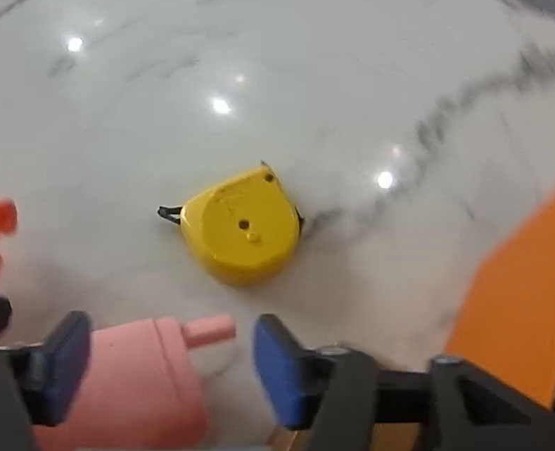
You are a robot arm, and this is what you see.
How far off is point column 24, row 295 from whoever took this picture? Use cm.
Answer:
23.3 cm
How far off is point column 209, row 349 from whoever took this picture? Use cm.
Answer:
23.8 cm
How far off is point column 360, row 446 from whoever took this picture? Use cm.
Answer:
6.7 cm
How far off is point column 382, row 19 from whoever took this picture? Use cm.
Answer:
36.5 cm
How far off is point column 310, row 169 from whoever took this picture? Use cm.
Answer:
29.3 cm
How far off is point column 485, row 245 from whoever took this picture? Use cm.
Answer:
28.9 cm
